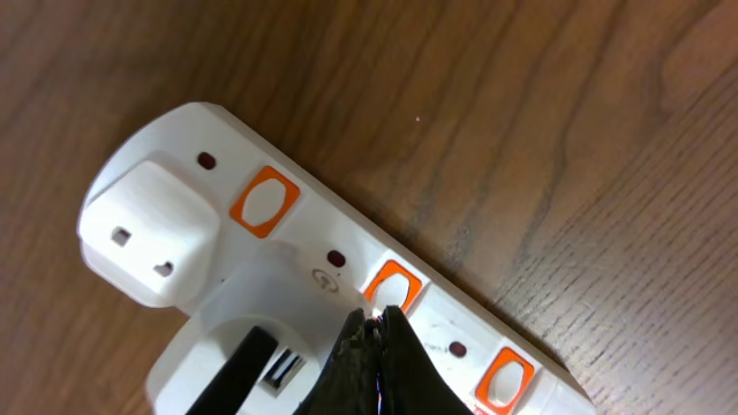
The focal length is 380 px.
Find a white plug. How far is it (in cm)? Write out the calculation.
Position in the image: (150, 223)
Endpoints: (98, 196), (205, 274)
Size in pixels = √((205 - 98)² + (274 - 196)²) = 132 px
Actual size ≈ 4.4 cm
Depth = focal length · actual size / size in pixels = 380 · 4.4 / 132 = 12.7 cm
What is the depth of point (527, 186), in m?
0.14
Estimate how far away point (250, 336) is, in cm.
9.2
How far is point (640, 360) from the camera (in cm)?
15.4
